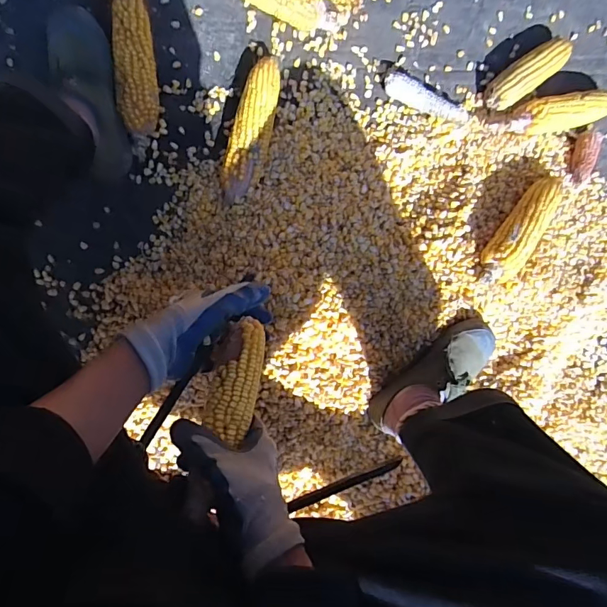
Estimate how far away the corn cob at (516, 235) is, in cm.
68.1
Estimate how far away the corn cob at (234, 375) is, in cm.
42.3
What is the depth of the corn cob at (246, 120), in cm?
65.2
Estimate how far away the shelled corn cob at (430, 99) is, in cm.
70.0
